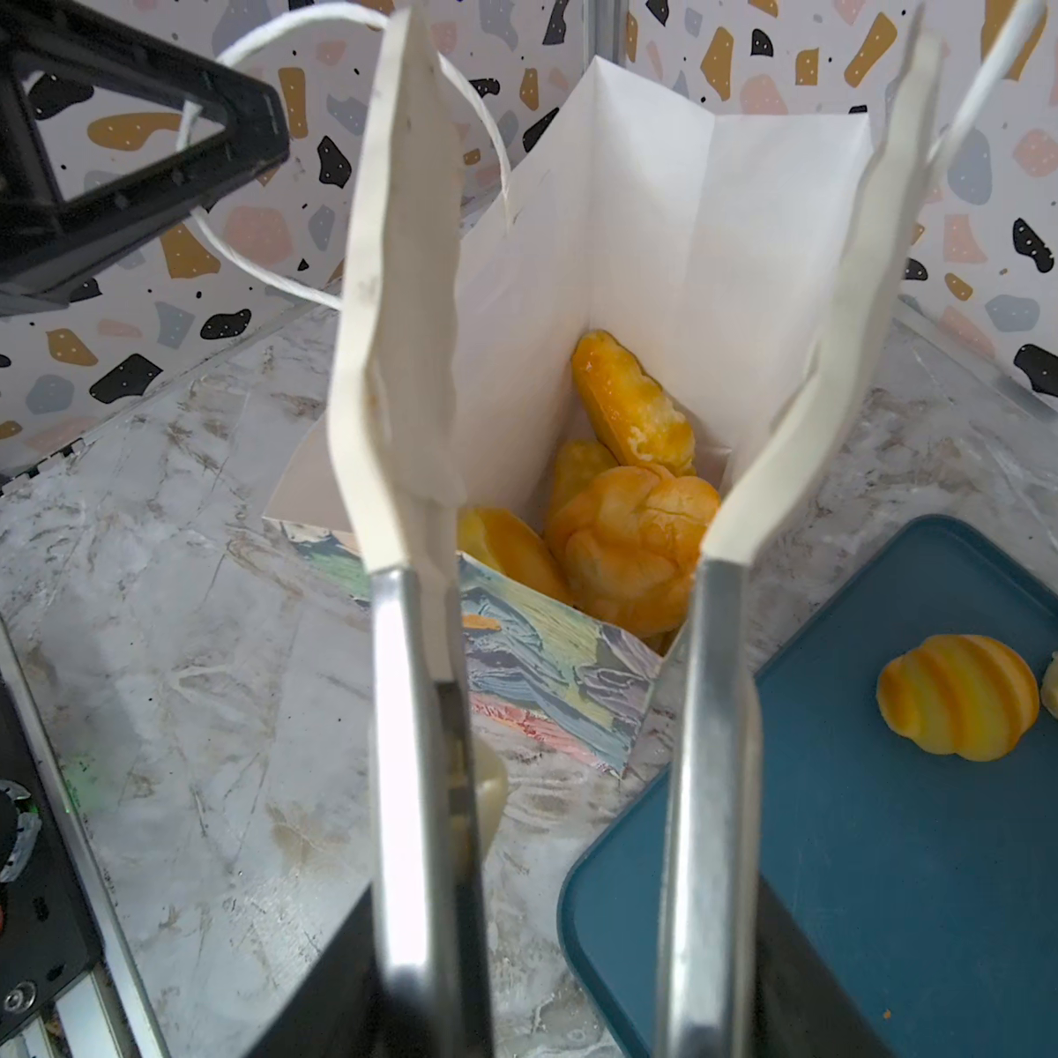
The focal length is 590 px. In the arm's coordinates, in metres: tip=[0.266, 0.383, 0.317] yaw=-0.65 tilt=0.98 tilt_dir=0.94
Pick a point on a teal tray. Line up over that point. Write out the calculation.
Teal tray: pixel (1012, 905)
Spot straight below the gripper: (584, 879)
Offset right in the picture: about 0.242 m
Offset up in the picture: about -0.011 m
Picture right, in the arm's axes = (cos(yaw), sin(yaw)) = (cos(-0.65), sin(-0.65)) = (0.796, -0.605)
Picture up, in the arm's axes = (-sin(yaw), cos(yaw)) = (0.605, 0.796)
Move = offset right * picture right + offset up * picture up = 0.242 * (0.796, -0.605) + (-0.011) * (0.605, 0.796) = (0.186, -0.155) m
Target = tip + move = (0.266, 0.383) + (0.186, -0.155) = (0.452, 0.228) m
Length of the move = sqrt(0.186^2 + (-0.155)^2) = 0.242 m
Already lined up (within 0.02 m)? 0.242 >= 0.02, so no
